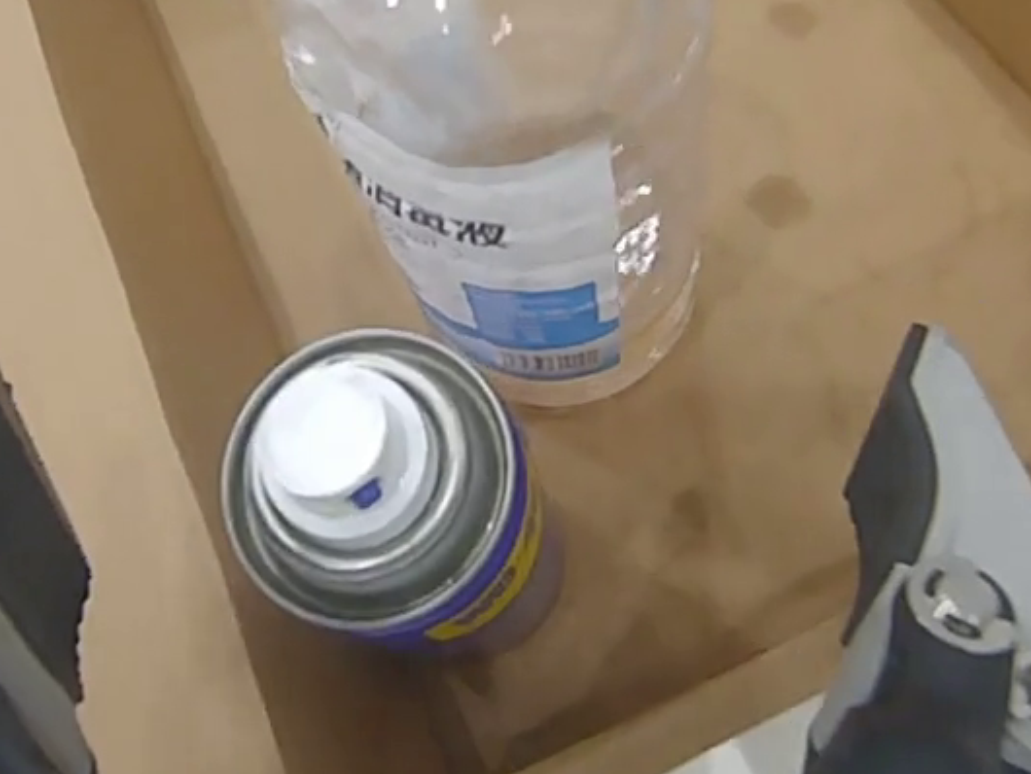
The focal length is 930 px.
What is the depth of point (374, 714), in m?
0.18
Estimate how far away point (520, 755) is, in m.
0.20
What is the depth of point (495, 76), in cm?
11.2
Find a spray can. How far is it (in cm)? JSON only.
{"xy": [391, 508], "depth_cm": 11.8}
